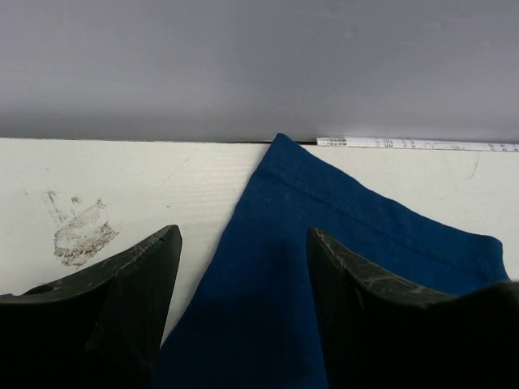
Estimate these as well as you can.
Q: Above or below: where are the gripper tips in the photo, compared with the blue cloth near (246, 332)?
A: Above.
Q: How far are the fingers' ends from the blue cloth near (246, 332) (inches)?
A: 1.8 inches.
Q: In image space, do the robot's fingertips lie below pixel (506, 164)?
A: Yes.
